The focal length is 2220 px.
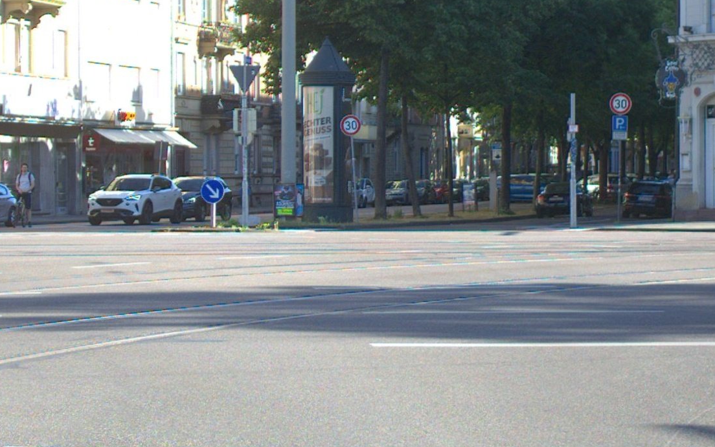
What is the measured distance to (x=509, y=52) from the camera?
228ft

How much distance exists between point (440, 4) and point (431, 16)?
48 centimetres

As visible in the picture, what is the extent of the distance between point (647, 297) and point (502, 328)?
13.6 ft

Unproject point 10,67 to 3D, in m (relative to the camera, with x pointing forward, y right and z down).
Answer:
(78.69, -12.39, -5.53)

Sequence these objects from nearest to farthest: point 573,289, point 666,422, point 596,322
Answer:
point 666,422, point 596,322, point 573,289

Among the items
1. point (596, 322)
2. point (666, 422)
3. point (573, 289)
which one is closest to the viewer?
point (666, 422)

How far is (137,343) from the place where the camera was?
664 inches

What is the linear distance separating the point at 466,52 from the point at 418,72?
8.39 ft

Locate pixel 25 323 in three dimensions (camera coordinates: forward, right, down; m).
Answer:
(18.55, -2.78, 0.84)

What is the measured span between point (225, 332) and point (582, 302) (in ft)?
16.5

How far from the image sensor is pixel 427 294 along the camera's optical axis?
75.2ft

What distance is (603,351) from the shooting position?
16825mm

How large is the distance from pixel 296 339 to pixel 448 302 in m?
4.40

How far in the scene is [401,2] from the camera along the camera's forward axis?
222 ft

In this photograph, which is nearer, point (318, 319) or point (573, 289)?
point (318, 319)

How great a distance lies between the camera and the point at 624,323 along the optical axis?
19.3 m

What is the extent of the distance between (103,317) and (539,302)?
4672 millimetres

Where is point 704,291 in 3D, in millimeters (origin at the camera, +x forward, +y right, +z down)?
(23507, 3652, 708)

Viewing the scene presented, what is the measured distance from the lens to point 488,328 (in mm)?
18780

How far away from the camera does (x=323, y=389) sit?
551 inches

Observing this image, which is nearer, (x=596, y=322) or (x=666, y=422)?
(x=666, y=422)

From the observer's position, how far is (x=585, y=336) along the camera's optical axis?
1792cm
